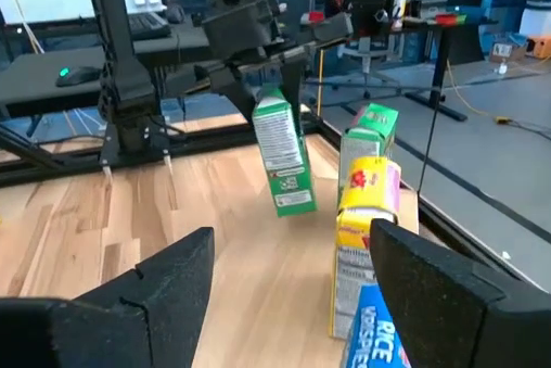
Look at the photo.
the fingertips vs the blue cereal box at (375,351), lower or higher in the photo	Higher
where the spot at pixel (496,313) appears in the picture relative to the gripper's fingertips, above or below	Below
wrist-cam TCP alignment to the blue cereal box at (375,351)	Right by 1.3 inches; down by 2.2 inches
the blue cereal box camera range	5.3 inches
